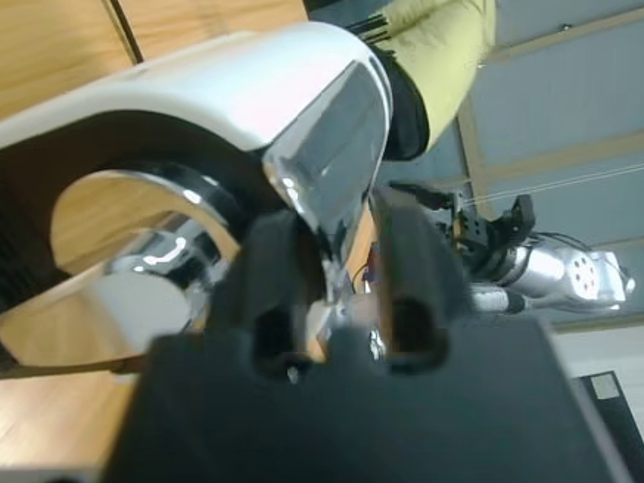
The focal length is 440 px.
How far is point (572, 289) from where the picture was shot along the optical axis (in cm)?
47.9

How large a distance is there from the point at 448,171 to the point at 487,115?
349 millimetres

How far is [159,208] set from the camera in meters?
0.113

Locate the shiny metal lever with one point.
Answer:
[330, 152]

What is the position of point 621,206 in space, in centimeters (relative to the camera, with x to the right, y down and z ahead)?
(156.8, -18.2, 225.4)

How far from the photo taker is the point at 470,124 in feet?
7.161

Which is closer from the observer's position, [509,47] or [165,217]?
[165,217]

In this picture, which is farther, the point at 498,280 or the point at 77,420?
the point at 498,280

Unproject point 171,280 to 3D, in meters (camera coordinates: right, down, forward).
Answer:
(-0.037, 0.010, 0.109)

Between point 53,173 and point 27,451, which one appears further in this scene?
point 27,451

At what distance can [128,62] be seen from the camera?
37.9 cm

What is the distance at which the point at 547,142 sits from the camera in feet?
7.044

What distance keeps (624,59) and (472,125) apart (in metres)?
0.684

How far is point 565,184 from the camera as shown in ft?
7.386

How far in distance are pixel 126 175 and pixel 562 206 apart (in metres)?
2.590

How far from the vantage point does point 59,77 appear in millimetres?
310

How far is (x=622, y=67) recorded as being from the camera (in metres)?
1.903
